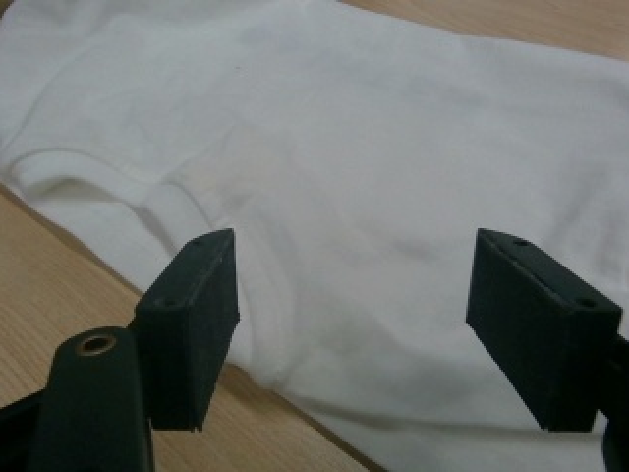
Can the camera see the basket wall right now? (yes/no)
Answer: No
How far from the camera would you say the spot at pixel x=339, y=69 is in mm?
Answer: 237 mm
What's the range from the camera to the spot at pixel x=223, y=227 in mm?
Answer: 164 mm
